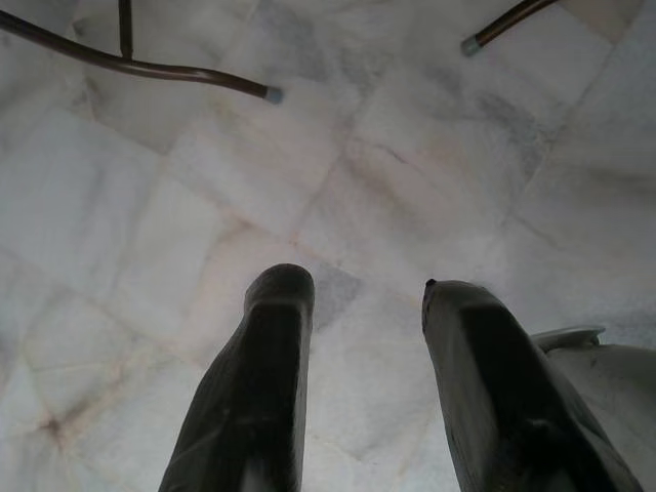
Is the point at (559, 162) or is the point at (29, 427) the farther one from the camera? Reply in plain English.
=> The point at (29, 427) is deeper.
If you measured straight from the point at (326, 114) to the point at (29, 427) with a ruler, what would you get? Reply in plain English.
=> Just about 30.4 inches.
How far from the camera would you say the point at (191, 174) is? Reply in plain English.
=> I'd estimate 29.3 inches.
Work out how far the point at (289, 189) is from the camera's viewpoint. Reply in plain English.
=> Estimated at 27.8 inches.
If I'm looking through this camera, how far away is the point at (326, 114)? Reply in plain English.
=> The point at (326, 114) sits about 27.9 inches away.
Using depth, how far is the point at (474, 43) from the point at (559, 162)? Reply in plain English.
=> Roughly 9.1 inches in a straight line.
